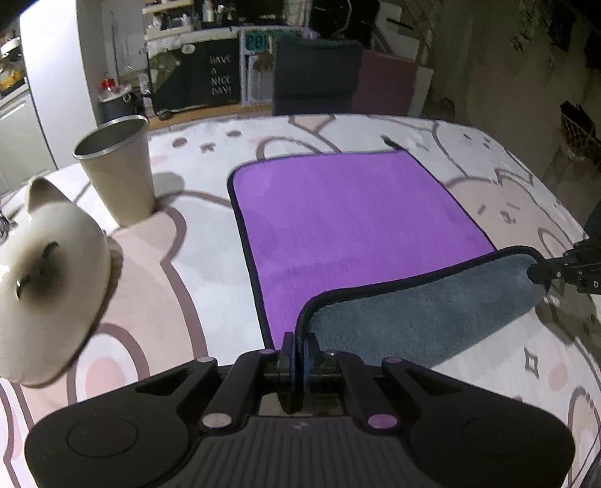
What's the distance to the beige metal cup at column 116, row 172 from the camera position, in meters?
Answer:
~0.213 m.
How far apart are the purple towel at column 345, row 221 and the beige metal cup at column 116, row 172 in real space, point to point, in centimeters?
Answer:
~24.1 cm.
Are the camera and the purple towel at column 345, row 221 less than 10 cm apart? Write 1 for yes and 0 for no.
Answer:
0
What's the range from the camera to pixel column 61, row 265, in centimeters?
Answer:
~15.6 cm.
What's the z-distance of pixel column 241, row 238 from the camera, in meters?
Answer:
~0.269 m.
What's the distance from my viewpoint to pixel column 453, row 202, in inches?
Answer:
~13.5 in.
